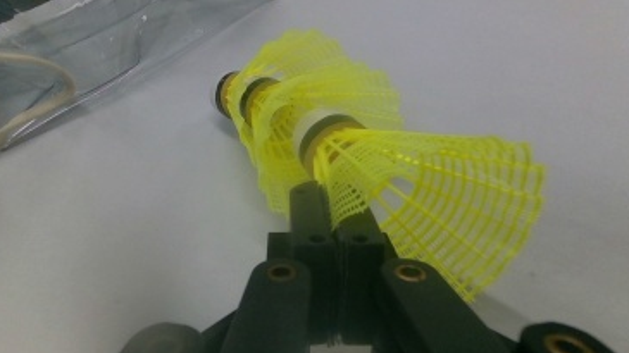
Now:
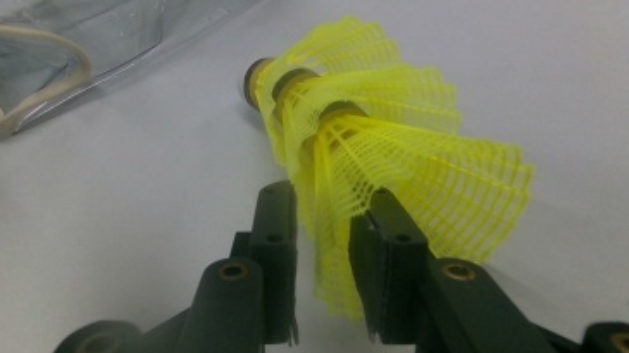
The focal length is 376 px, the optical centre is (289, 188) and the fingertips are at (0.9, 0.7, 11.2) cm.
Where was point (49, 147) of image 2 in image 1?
[36, 161]
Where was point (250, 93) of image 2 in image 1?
[222, 105]
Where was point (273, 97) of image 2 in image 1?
[241, 107]
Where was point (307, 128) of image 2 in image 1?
[264, 132]
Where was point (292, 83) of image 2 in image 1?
[255, 93]
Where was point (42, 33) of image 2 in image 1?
[30, 58]
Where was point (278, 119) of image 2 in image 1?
[250, 127]
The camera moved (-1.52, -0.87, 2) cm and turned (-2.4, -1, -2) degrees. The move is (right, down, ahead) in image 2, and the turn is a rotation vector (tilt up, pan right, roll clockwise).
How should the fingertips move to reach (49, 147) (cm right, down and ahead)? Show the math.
Same point in image 1: (36, 161)
Lens distortion: small
Without the rotation = (36, 161) rotated by (2.4, 1, 2) degrees = (46, 137)
Shift in y = 137 - 147 = -10 px
Pixels from centre = 137 - 188 = -51 px
Depth = (focal length * move down - pixels from centre * move ahead) / shift = (376 * (-0.87) - (-51) * 2) / (-10) = (-327.12 - (-102)) / (-10) = -225.12 / (-10) = 22.5 cm
Right of the camera = (x - centre x) * depth / focal length = (49 - 289) * 22.5 / 376 = -14.4 cm
Down from the camera = (y - centre y) * depth / focal length = (147 - 188) * 22.5 / 376 = -2.5 cm
From the fingertips = (right, down, depth) - fingertips = (-14.4, -2.5, 22.5) - (0.9, 0.7, 11.2) = (-15.3, -3.2, 11.3) cm
Would closing now pinch that exact spot? no
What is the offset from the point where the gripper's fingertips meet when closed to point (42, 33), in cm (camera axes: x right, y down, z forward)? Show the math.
Same point in image 1: (30, 58)
Lens distortion: small
Without the rotation = (30, 58) rotated by (2.4, 1, 2) degrees = (41, 33)
Shift in x = 41 - 42 = -1 px, too small to triangulate
Depth: about 20.0 cm
Right of the camera: about -13.3 cm
Down from the camera: about -8.4 cm
From the fingertips = (right, down, depth) - fingertips = (-13.3, -8.4, 20.0) - (0.9, 0.7, 11.2) = (-14.2, -9.1, 8.8) cm
Would closing now pinch that exact spot? no
